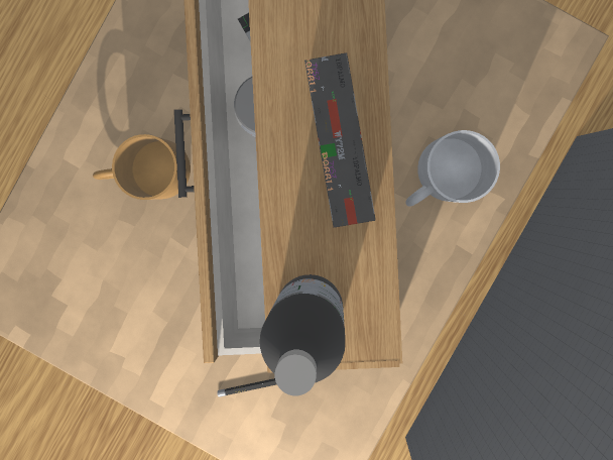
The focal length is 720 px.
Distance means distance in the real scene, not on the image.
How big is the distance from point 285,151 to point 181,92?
0.829 feet

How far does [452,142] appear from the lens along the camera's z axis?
3.207ft

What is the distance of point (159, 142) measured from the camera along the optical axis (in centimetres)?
99.3

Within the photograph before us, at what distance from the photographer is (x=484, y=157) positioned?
946 mm

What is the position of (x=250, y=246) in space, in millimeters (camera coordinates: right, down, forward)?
(-77, 23, 989)

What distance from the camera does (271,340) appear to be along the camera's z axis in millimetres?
611

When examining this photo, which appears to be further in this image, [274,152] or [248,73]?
[248,73]

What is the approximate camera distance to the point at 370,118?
0.810 metres

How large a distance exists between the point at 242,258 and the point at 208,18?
0.323m

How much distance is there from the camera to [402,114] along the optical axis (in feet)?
3.222

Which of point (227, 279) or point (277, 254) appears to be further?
point (227, 279)

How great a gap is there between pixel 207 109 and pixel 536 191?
1012 millimetres

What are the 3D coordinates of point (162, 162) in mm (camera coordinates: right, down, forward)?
(-199, -93, 995)

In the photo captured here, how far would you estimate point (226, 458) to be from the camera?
1.018 m

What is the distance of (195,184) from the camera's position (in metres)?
0.831

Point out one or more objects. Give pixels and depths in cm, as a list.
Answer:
- pencil (246, 387): 100.2 cm
- mug (457, 168): 97.9 cm
- box (340, 140): 71.9 cm
- bottle (303, 334): 58.9 cm

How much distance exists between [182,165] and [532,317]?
72.0 cm
